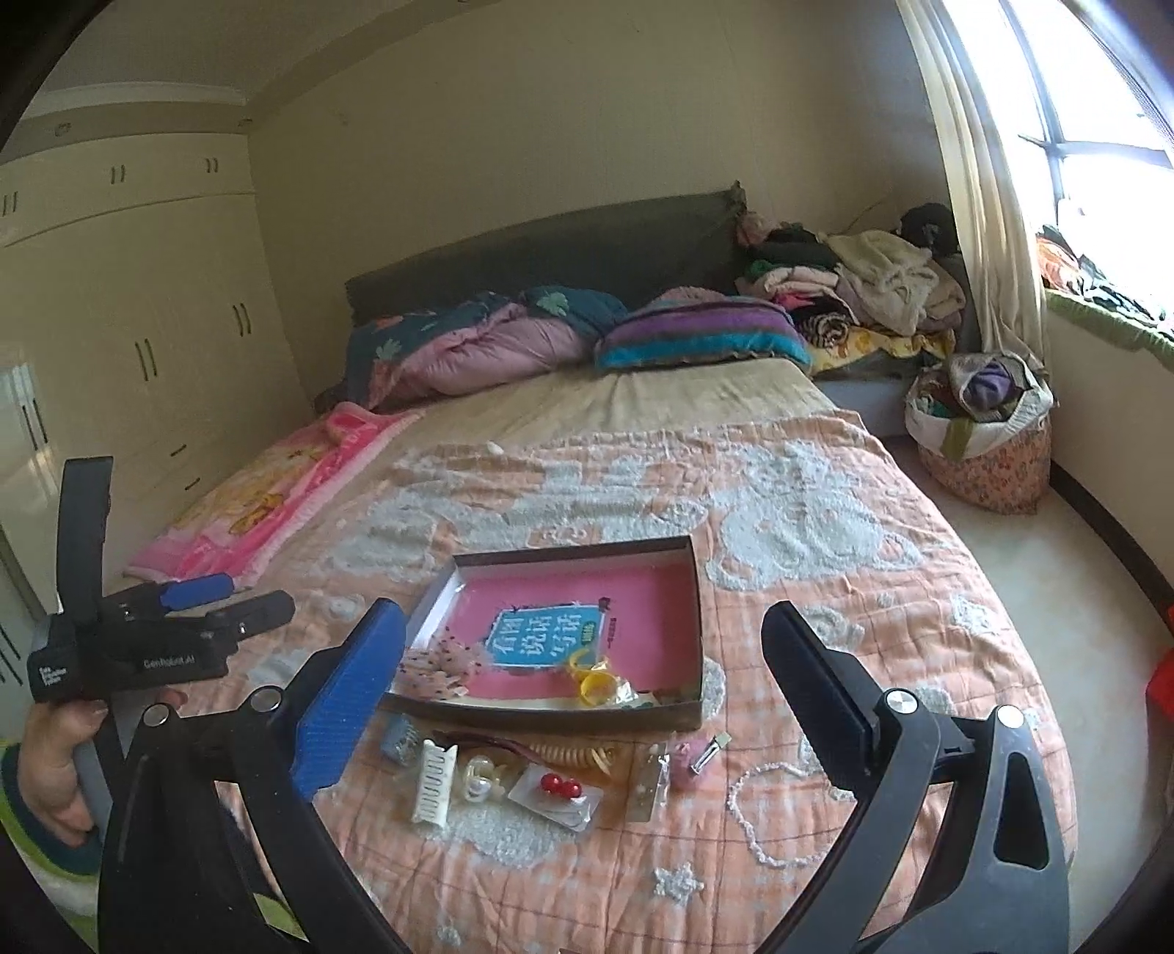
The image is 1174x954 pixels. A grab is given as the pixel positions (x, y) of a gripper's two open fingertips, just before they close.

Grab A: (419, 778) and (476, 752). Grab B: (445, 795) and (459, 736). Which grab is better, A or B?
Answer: A

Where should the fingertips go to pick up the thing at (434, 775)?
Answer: [[402, 820], [465, 829]]

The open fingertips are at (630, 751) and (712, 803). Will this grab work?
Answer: Yes

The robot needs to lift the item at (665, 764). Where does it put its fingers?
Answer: [[639, 754], [707, 793]]

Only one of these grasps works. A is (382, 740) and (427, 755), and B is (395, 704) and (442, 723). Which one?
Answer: A

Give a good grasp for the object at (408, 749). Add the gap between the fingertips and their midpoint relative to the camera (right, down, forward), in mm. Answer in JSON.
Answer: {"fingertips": [[376, 748], [428, 763]], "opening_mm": 63, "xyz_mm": [-165, 249, 329]}

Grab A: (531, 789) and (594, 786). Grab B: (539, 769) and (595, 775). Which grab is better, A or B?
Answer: A

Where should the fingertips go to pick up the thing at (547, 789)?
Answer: [[535, 787], [591, 793]]

